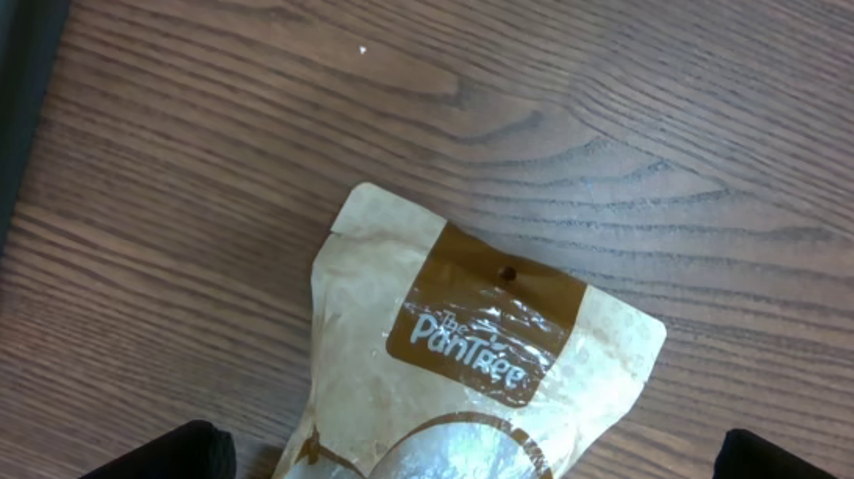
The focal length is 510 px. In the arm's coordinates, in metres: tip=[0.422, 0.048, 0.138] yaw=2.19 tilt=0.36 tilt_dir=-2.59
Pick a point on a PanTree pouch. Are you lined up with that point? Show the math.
PanTree pouch: pixel (484, 358)
Where the gripper would land: (461, 325)
Offset right in the image ≈ 0.010 m
Offset up in the image ≈ -0.014 m
Image right, in the arm's axes = (cos(yaw), sin(yaw)) = (cos(2.19), sin(2.19)) = (-0.580, 0.814)
Image up, in the arm's axes = (-sin(yaw), cos(yaw)) = (-0.814, -0.580)
Move = offset right × image right + offset up × image up = 0.010 × (-0.580, 0.814) + (-0.014) × (-0.814, -0.580) = (0.006, 0.016) m
Goal = tip + move = (0.422, 0.048) + (0.006, 0.016) = (0.428, 0.064) m
Length of the move = √(0.006² + 0.016²) = 0.017 m
Lined up (within 0.02 m)? 0.017 < 0.02, so yes
